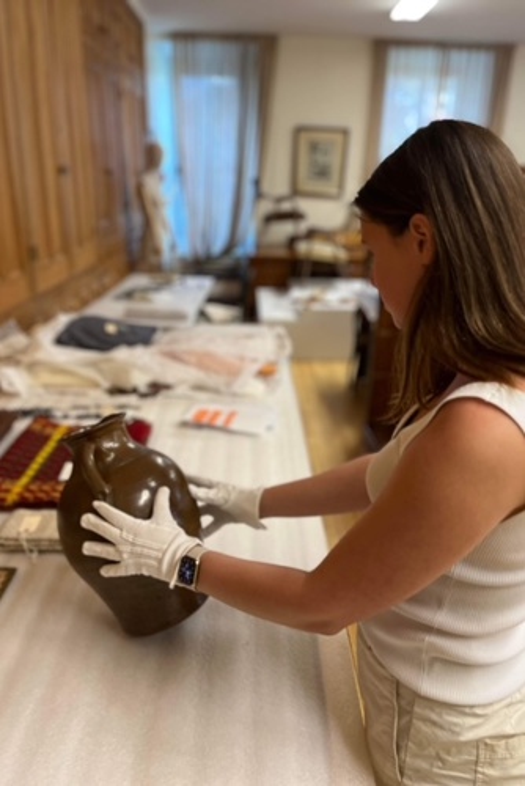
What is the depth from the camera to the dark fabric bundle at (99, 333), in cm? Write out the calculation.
Edges: (63, 328), (151, 341)
Physical span across the line of sight ≈ 30.5 cm
Span in the image = √((151 − 63)² + (341 − 328)²) = 89 px
Focal length ≈ 570 px
Distance = focal length × physical span ÷ span in the image = 570 × 30.5 ÷ 89 = 195.3 cm
